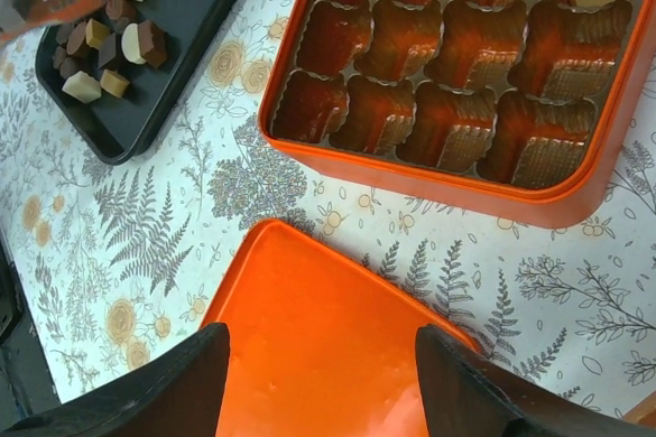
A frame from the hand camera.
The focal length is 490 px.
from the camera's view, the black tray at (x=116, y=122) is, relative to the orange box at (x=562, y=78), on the left.
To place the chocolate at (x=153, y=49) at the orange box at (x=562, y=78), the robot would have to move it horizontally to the right in the image.
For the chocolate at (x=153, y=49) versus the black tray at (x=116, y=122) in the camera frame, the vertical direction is up.
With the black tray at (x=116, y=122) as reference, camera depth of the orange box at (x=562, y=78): closer.
